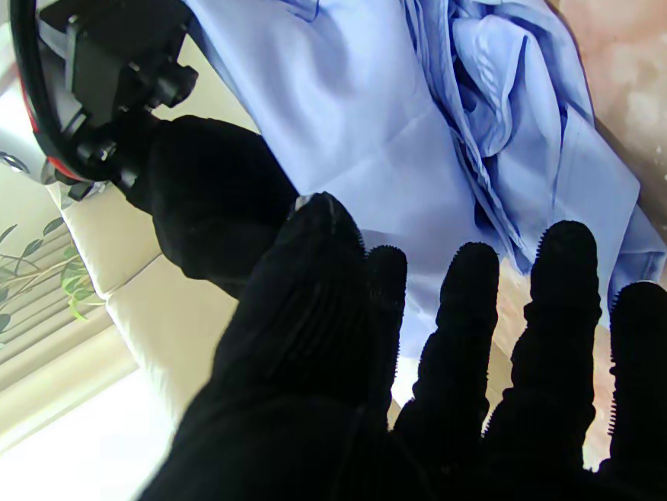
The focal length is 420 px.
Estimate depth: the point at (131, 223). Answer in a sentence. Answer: Seen from the camera, the point at (131, 223) lies at a depth of 69.1 cm.
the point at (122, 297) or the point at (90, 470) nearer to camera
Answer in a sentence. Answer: Looking at the point at (122, 297) and the point at (90, 470), what sits nearer the lens is the point at (90, 470).
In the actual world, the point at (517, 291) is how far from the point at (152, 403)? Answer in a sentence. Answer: The distance of the point at (517, 291) from the point at (152, 403) is about 44.6 cm.
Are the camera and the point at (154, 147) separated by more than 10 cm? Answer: yep
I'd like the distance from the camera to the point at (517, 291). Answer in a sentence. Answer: Seen from the camera, the point at (517, 291) lies at a depth of 31.5 cm.
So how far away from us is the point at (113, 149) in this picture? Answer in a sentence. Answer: Relative to the camera, the point at (113, 149) sits at a depth of 19.5 cm.
